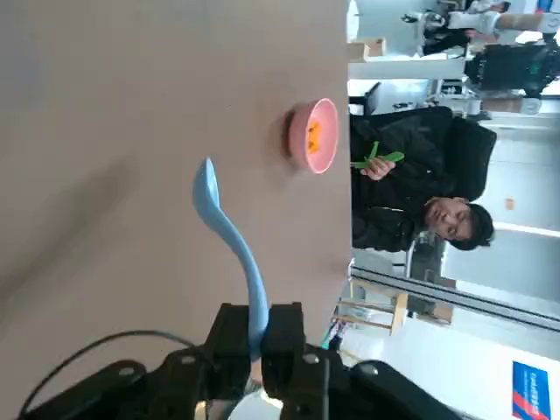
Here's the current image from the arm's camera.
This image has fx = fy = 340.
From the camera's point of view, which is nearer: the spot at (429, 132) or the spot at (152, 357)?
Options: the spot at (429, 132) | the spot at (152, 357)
the spot at (152, 357)
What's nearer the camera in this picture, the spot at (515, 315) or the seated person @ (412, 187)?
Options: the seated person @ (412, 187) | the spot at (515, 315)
the spot at (515, 315)
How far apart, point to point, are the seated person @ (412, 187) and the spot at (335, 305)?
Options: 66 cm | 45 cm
66 cm
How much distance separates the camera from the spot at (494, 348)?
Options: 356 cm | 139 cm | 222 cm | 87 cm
356 cm
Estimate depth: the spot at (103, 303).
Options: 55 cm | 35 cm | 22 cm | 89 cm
35 cm
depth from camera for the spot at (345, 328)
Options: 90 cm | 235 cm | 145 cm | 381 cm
381 cm
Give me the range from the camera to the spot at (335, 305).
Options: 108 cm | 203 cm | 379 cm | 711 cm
108 cm
